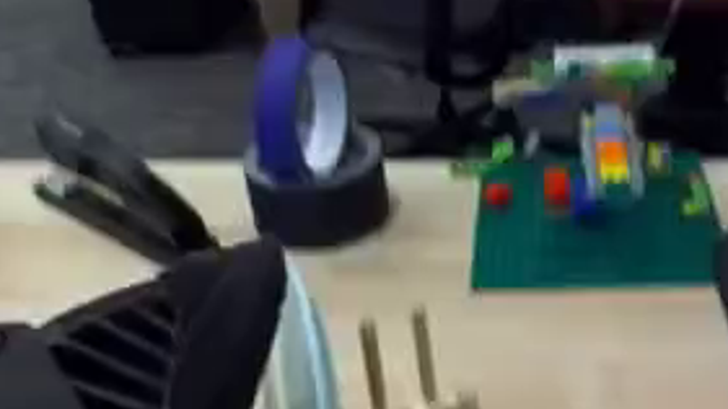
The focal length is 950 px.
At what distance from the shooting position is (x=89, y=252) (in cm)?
67.1

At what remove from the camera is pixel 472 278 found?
1.899 ft

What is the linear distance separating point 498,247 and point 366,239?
91mm

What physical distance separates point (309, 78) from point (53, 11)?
12.364 ft

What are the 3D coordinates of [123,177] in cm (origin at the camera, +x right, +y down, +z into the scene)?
(-15.5, -1.8, 64.6)

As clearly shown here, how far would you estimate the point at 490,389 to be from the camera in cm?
49.4

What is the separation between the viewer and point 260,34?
3.627 metres

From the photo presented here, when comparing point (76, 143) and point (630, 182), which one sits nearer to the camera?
point (630, 182)

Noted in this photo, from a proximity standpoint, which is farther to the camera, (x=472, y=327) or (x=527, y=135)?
(x=527, y=135)

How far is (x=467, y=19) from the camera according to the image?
201.7cm

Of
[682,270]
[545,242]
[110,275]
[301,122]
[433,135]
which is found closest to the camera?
[682,270]

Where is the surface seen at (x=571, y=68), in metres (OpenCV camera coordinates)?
(0.133, -0.087, 0.593)

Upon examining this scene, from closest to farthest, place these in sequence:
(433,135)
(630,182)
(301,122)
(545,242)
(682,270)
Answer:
(630,182), (682,270), (545,242), (301,122), (433,135)

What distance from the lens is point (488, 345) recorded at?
523 millimetres

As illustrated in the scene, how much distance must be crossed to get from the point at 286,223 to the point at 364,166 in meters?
0.062

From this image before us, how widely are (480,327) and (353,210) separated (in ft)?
0.432

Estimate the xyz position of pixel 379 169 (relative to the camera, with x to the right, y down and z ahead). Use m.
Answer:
(0.012, -0.024, 0.643)

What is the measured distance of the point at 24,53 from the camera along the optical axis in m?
3.736

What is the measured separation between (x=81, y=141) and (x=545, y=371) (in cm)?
36.5

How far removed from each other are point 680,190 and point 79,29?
3614 millimetres

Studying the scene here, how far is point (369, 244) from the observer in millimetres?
631

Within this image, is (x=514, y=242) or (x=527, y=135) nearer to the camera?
(x=514, y=242)

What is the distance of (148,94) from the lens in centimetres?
324.0
